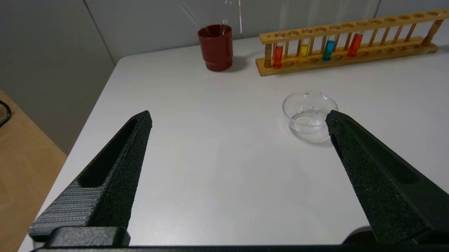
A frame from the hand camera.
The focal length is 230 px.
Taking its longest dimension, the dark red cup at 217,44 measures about 4.4 in.
